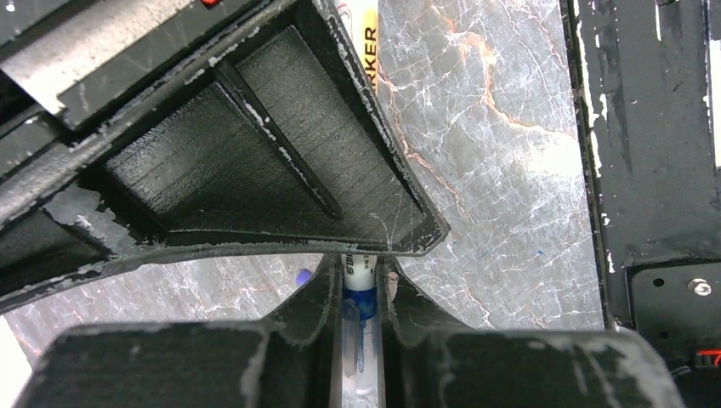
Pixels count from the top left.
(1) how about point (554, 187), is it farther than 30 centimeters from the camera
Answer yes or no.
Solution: no
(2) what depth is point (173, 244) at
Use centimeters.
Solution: 8.6 centimeters
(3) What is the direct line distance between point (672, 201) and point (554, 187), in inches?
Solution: 2.7 inches
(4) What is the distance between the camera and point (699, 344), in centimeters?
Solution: 24.2 centimeters
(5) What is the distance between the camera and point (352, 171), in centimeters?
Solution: 10.5 centimeters
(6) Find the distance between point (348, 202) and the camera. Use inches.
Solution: 4.2 inches
